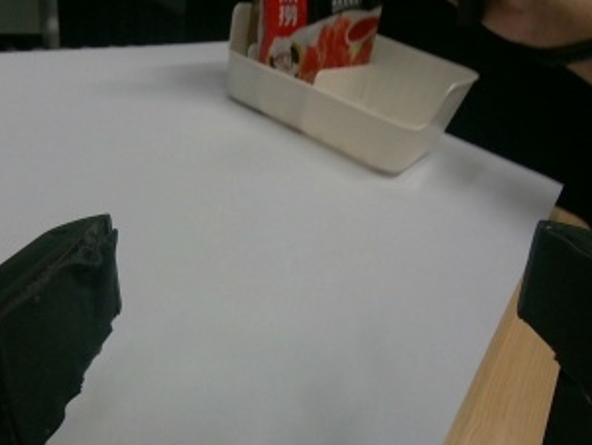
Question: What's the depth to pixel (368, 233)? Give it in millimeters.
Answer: about 316 mm

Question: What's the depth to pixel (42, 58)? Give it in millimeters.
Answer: about 428 mm

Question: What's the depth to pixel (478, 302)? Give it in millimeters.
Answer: about 284 mm

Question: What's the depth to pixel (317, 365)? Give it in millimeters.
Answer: about 208 mm

